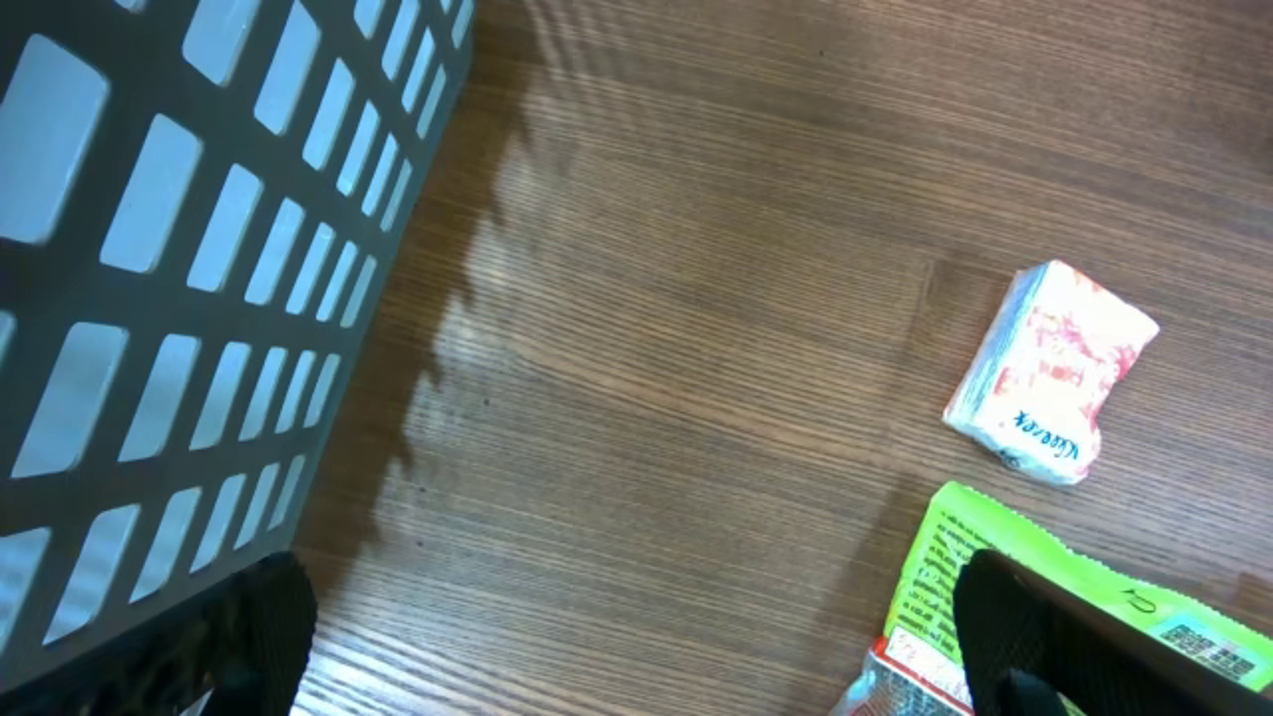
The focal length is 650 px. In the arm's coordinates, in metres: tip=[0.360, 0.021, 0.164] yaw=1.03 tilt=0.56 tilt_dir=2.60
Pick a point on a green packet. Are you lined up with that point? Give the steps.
Green packet: pixel (969, 524)
Where the gripper would land: (634, 482)
Offset right in the picture ~ 0.132 m
Offset up in the picture ~ -0.013 m
Picture right, in the arm's axes = (cos(yaw), sin(yaw)) = (cos(1.03), sin(1.03)) = (0.515, 0.857)
Picture up, in the arm's axes = (-sin(yaw), cos(yaw)) = (-0.857, 0.515)
Move = offset right * picture right + offset up * picture up = 0.132 * (0.515, 0.857) + (-0.013) * (-0.857, 0.515) = (0.079, 0.106) m
Target = tip + move = (0.360, 0.021) + (0.079, 0.106) = (0.439, 0.127) m
Length of the move = sqrt(0.079**2 + 0.106**2) = 0.132 m
Lined up (within 0.02 m)? 0.132 >= 0.02, so no
